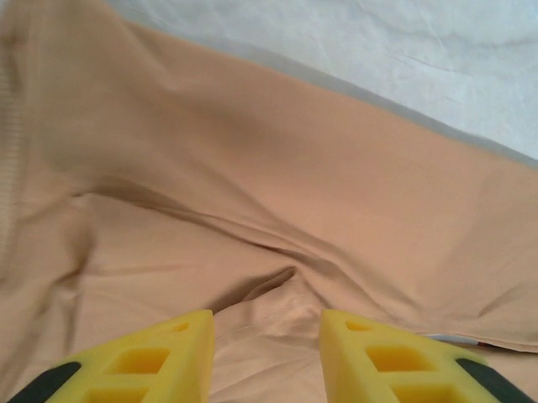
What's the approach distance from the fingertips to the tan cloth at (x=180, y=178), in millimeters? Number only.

76

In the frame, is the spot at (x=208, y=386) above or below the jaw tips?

below

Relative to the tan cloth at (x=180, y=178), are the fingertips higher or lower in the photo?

lower

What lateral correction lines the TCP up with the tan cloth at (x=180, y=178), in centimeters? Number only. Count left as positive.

4.0

